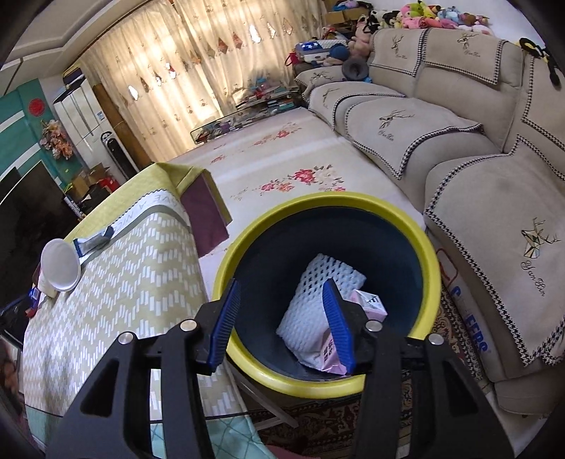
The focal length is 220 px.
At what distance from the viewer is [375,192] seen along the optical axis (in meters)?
0.90

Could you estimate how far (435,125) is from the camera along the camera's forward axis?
24.98 inches

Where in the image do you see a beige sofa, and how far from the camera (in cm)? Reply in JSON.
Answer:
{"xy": [459, 159], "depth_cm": 51.8}

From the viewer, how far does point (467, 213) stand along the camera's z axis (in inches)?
17.03

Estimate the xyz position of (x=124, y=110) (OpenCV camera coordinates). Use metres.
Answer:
(-1.980, -1.527, 1.889)

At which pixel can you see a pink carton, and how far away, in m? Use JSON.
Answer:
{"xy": [369, 304], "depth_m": 0.244}

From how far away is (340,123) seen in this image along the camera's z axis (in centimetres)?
119.6

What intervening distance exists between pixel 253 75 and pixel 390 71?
1.65 metres

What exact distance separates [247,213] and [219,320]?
0.99m

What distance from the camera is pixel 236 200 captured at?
1.17m

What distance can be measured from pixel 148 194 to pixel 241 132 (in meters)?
1.92

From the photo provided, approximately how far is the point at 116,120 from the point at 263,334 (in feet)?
9.71

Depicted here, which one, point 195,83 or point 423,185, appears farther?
point 195,83

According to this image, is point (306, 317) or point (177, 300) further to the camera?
point (306, 317)

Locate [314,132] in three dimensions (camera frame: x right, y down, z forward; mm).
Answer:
(251, -748, 1506)

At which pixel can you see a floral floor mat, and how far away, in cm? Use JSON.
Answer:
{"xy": [283, 159], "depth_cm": 133.6}

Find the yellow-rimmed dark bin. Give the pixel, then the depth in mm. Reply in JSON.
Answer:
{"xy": [283, 380], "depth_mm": 142}

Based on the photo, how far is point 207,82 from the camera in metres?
2.07

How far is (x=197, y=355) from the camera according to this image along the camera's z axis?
6.5 cm

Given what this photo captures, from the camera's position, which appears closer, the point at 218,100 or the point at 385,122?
the point at 385,122

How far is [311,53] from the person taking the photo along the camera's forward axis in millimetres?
1502
